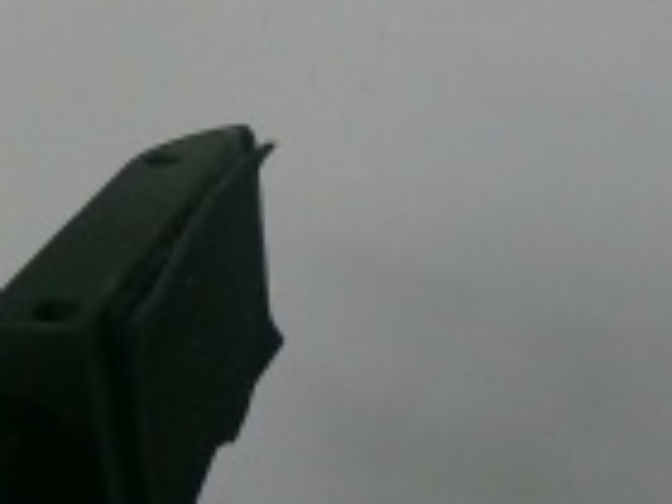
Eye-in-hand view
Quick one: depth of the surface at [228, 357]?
about 0.092 meters
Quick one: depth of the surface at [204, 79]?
about 0.178 meters
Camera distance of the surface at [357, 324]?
about 0.141 meters
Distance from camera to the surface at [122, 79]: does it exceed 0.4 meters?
no
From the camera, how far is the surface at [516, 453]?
about 0.124 meters
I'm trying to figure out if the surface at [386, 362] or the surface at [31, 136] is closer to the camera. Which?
the surface at [386, 362]
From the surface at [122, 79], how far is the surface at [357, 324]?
about 0.070 meters
